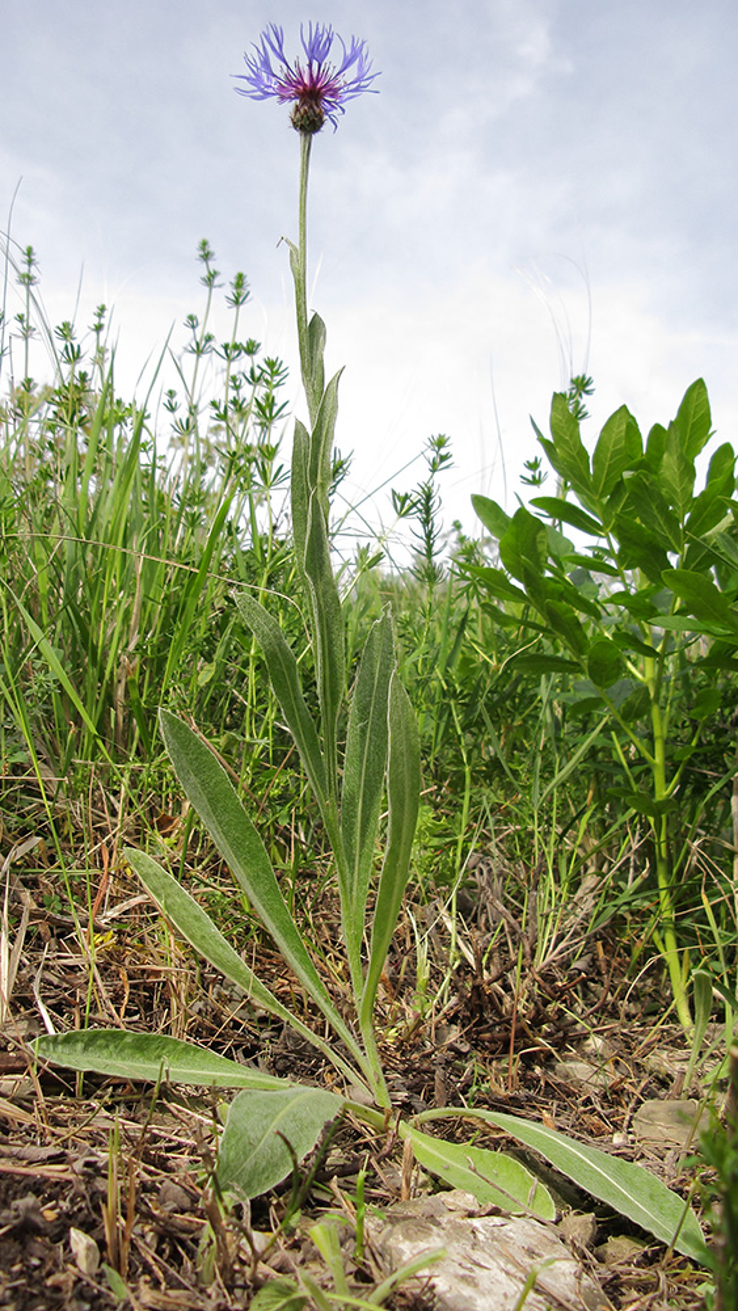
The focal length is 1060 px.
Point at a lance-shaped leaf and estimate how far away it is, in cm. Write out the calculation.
Position in the image: (365, 771)
Edge pixels: (354, 976), (386, 611)
Size in pixels = √((386 - 354)² + (976 - 611)²) = 366 px
Real size ≈ 14.1 cm
Depth = focal length × real size / size in pixels = 1060 × 14.1 / 366 = 40.8 cm
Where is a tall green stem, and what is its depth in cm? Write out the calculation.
Position in the image: (663, 848)
Edge pixels: (648, 660), (687, 1032)
Size in pixels = √((687 - 648)² + (1032 - 660)²) = 374 px
Real size ≈ 16.1 cm
Depth = focal length × real size / size in pixels = 1060 × 16.1 / 374 = 45.6 cm
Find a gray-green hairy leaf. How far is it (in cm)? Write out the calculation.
Position in the image: (150, 1058)
Edge pixels: (34, 1042), (286, 1082)
Size in pixels = √((286 - 34)² + (1082 - 1042)²) = 255 px
Real size ≈ 8.3 cm
Depth = focal length × real size / size in pixels = 1060 × 8.3 / 255 = 34.5 cm
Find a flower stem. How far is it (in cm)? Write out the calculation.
Position in the image: (304, 279)
Edge pixels: (302, 133), (312, 426)
Size in pixels = √((312 - 302)² + (426 - 133)²) = 293 px
Real size ≈ 10.2 cm
Depth = focal length × real size / size in pixels = 1060 × 10.2 / 293 = 36.9 cm
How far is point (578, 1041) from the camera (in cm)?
43.7
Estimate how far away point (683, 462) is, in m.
0.427
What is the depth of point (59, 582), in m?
0.528
